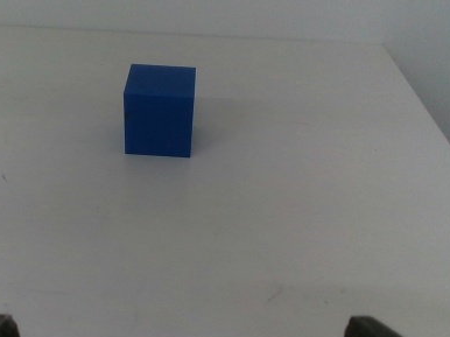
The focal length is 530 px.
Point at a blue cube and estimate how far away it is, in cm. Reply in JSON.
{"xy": [161, 110], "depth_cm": 38.5}
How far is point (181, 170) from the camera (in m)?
0.41
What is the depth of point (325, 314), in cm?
29.6
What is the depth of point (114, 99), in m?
0.49
